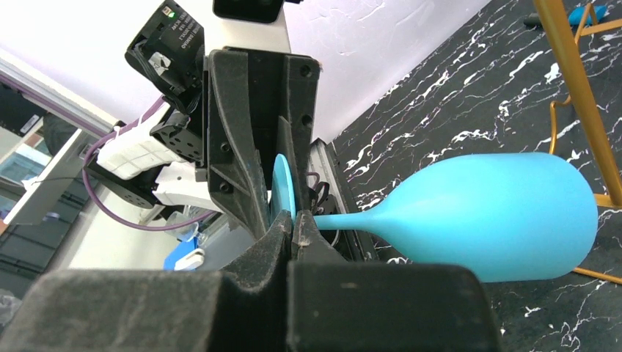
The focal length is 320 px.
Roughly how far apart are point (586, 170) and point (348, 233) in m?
0.330

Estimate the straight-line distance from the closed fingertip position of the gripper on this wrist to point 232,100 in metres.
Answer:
0.083

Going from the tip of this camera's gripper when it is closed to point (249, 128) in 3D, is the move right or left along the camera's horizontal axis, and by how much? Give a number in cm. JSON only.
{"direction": "left", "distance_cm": 2.9}

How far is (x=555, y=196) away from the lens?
0.165 metres

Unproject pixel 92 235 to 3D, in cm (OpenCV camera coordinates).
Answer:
(-160.0, 40.7, 229.5)

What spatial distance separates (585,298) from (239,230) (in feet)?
2.317

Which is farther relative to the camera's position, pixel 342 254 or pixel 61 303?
pixel 342 254

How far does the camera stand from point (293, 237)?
110mm

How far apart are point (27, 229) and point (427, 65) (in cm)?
254.6

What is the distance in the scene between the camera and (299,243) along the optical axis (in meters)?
0.099

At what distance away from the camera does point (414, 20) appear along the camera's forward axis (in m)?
0.645

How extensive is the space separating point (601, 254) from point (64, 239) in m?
2.726

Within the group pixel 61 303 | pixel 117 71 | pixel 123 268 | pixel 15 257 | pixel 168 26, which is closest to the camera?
pixel 61 303

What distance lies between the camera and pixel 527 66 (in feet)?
1.557

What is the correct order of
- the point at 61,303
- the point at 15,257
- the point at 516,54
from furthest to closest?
the point at 15,257 → the point at 516,54 → the point at 61,303

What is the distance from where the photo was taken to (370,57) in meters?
0.679

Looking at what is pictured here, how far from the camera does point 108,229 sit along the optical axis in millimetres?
2420

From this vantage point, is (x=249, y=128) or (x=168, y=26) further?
(x=168, y=26)

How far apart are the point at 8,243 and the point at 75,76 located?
76.71 inches

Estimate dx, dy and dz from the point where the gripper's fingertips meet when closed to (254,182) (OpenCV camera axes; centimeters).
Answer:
(-2.4, -1.5, 3.2)

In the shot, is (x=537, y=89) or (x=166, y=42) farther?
(x=537, y=89)

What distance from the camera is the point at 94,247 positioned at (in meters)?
2.250

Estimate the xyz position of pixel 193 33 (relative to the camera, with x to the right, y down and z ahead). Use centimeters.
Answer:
(-9.5, -11.7, 25.2)

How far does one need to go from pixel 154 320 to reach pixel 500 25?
2.291 feet

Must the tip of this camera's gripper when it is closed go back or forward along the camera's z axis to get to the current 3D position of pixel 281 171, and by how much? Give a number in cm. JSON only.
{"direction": "forward", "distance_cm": 3.1}

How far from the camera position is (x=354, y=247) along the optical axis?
52.6cm

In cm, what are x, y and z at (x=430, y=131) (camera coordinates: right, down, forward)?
(20.5, -8.2, 54.4)
